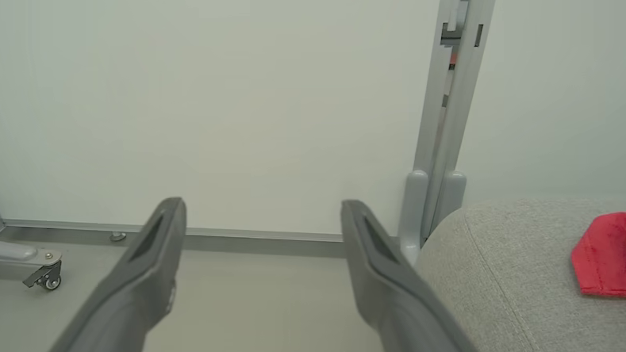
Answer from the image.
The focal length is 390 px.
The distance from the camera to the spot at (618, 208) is 42.6 cm.
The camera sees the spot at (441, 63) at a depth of 66.1 cm.
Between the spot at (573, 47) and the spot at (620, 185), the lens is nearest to the spot at (573, 47).
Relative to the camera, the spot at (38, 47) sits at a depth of 62.2 cm.
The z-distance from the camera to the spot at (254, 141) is 71.7 cm.
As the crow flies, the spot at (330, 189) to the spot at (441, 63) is 28.7 cm.
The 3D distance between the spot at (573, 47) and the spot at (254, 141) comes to 51.9 cm.
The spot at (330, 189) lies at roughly 76.5 cm from the camera.
